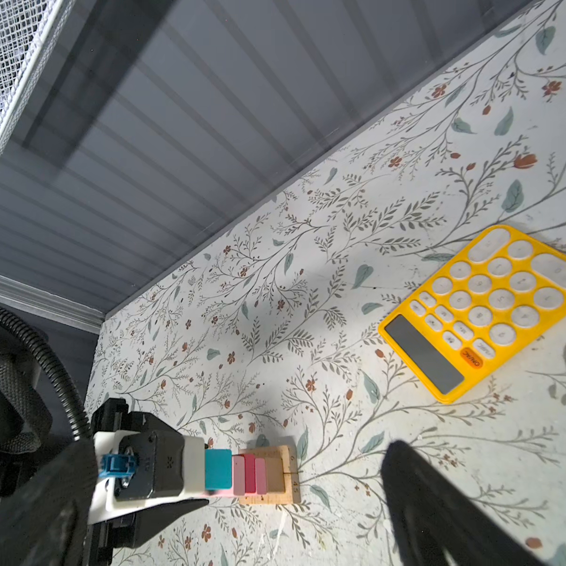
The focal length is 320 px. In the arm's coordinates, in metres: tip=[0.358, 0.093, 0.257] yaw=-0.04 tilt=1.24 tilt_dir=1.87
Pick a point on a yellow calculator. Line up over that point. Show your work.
Yellow calculator: pixel (509, 286)
Where the gripper would land: (461, 495)
Error right in the picture ≈ 0.089 m
Error up in the picture ≈ 0.130 m
Picture right, in the arm's axes = (cos(yaw), sin(yaw)) = (cos(-0.04), sin(-0.04)) = (0.999, -0.040)
Picture up, in the arm's axes = (-sin(yaw), cos(yaw)) = (0.040, 0.999)
Move = error right × picture right + error up × picture up = 0.089 × (0.999, -0.040) + 0.130 × (0.040, 0.999) = (0.094, 0.126) m
Target = tip + move = (0.358, 0.093) + (0.094, 0.126) = (0.452, 0.219) m
Length of the move = √(0.094² + 0.126²) = 0.157 m
Already lined up (within 0.02 m)? 0.157 ≥ 0.02, so no
